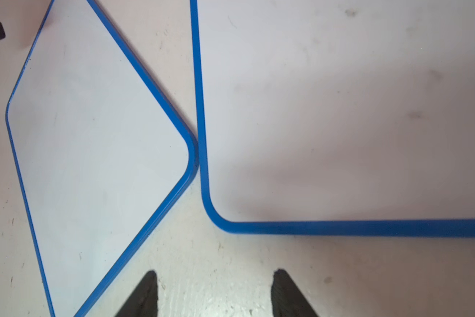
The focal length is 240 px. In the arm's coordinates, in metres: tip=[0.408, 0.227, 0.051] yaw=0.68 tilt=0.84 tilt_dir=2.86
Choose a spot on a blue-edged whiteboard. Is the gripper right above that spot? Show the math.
Blue-edged whiteboard: pixel (104, 143)
Going straight down, the gripper lands at: (262, 260)
Error right in the image: about -0.146 m
Error up in the image: about 0.073 m
Image right, in the arm's axes = (cos(yaw), sin(yaw)) = (cos(0.68), sin(0.68)) = (0.778, 0.629)
Image up, in the arm's axes = (-sin(yaw), cos(yaw)) = (-0.629, 0.778)
Move = error right * image right + error up * image up = -0.146 * (0.778, 0.629) + 0.073 * (-0.629, 0.778) = (-0.160, -0.035) m
Goal = tip + move = (0.408, 0.227) + (-0.160, -0.035) = (0.248, 0.192) m
Distance to move = sqrt((-0.160)^2 + (-0.035)^2) = 0.164 m
Lined up (within 0.02 m)? 0.164 >= 0.02, so no
